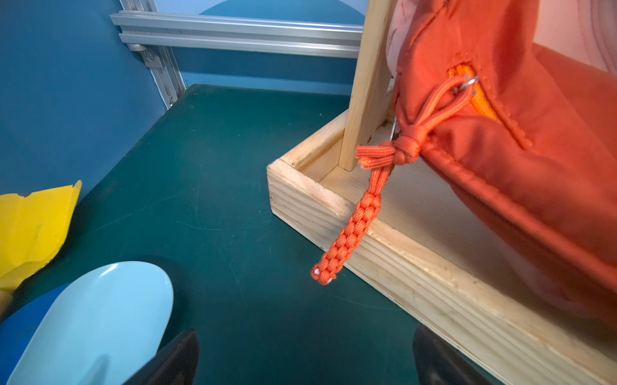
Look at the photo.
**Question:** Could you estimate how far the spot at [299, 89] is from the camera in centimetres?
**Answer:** 36.0

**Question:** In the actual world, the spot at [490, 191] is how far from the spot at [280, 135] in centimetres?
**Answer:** 23.5

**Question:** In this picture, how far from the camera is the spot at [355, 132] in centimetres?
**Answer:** 19.9

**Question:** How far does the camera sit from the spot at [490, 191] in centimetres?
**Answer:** 9.3

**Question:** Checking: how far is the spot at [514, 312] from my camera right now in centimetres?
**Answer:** 10.5

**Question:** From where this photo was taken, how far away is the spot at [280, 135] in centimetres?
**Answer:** 28.3

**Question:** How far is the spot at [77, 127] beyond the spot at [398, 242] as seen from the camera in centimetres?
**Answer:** 13.3

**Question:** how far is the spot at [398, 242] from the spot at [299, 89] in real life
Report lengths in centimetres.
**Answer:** 31.5

